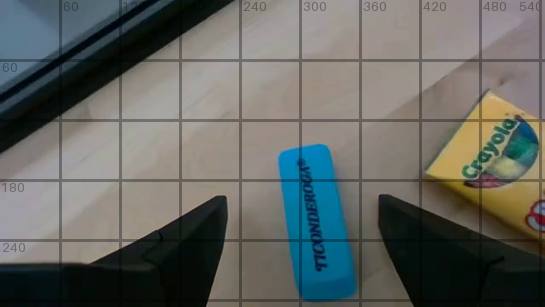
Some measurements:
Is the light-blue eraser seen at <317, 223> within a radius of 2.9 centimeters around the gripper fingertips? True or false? True
